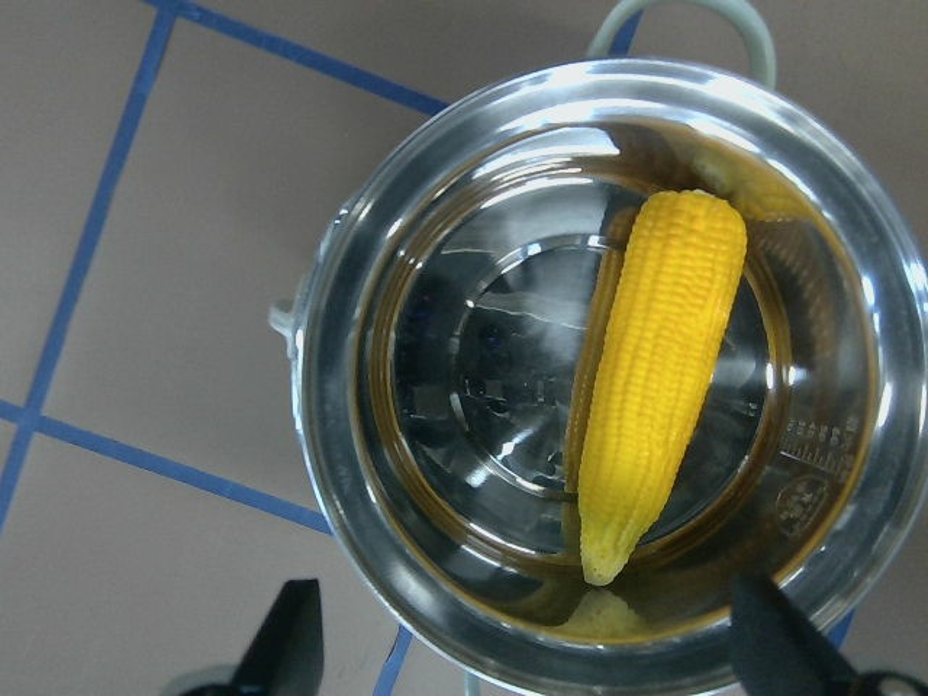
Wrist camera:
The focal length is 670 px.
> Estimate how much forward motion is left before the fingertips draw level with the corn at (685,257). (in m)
0.133 m.
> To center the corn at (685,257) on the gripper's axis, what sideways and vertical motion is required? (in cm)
Right: 7.9 cm / up: 8.3 cm.
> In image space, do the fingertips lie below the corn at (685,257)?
Yes.
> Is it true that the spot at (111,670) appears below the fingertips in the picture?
Yes.
